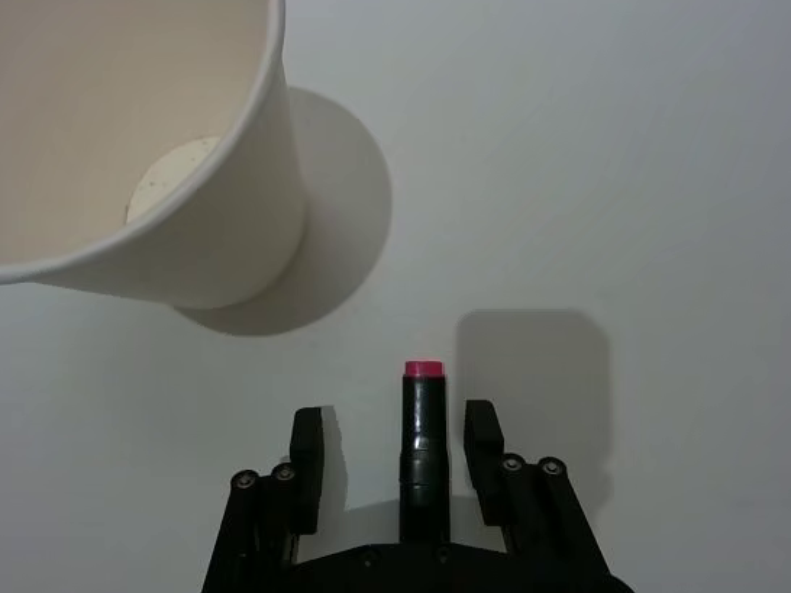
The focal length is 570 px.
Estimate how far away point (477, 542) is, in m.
0.183
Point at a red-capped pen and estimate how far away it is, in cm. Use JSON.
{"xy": [419, 450], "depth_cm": 17.5}
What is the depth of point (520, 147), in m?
0.213
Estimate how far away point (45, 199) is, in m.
0.150
